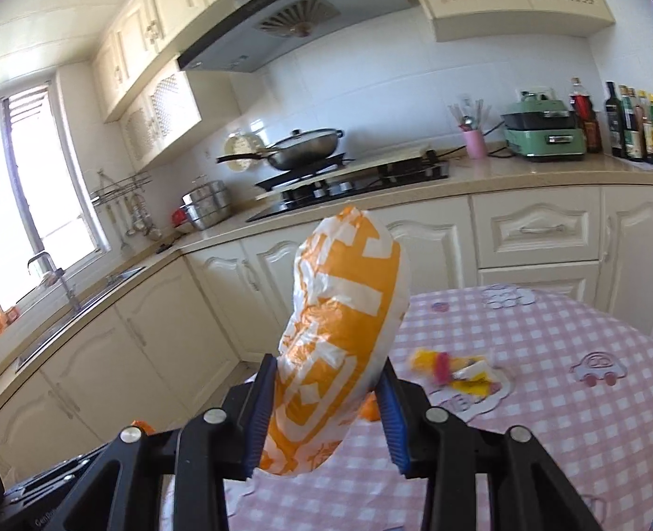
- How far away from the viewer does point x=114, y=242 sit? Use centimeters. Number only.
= 141.6
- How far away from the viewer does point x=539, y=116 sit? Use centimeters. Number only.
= 57.1
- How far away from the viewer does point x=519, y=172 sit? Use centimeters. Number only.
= 60.7
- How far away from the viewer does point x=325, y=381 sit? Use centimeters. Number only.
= 9.7
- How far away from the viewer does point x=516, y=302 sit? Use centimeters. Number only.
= 32.1
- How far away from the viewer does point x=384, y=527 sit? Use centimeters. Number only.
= 14.5
